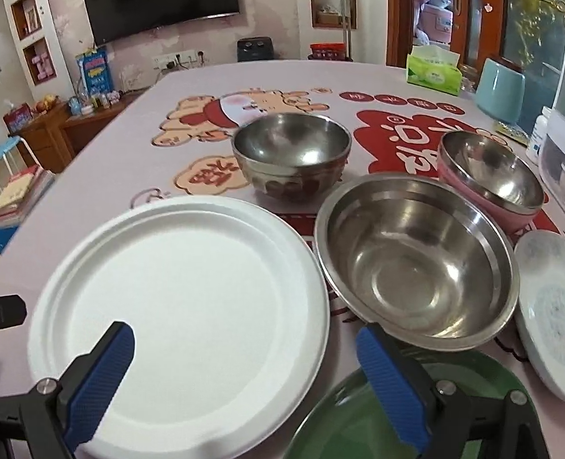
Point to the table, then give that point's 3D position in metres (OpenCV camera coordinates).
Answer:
(129,142), at (-0.237, -0.142, 0.406)

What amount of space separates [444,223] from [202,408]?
22.6 cm

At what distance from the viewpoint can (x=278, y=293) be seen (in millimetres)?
210

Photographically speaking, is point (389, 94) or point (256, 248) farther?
point (389, 94)

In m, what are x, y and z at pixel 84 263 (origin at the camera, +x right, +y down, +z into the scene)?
(-0.183, 0.030, 0.227)

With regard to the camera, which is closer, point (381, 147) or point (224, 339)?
point (224, 339)

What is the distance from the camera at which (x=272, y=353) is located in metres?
0.18

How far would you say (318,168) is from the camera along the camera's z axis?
23.5 centimetres

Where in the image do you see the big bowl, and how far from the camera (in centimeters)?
(418, 257), 22.3 centimeters

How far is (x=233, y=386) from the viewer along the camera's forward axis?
0.16 metres

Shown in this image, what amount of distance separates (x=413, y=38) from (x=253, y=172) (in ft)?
4.71

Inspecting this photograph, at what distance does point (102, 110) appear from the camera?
167.4 cm

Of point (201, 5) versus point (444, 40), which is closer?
point (444, 40)

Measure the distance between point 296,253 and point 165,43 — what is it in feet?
6.92

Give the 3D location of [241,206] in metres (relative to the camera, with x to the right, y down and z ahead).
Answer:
(-0.035, -0.020, 0.254)

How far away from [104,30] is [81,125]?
0.75 meters

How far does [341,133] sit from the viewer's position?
0.894 ft

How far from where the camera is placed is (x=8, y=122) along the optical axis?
1387 millimetres

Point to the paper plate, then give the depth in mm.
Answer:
(192, 325), 192 mm

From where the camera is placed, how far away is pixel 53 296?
0.640 ft

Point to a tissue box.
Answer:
(435, 74)
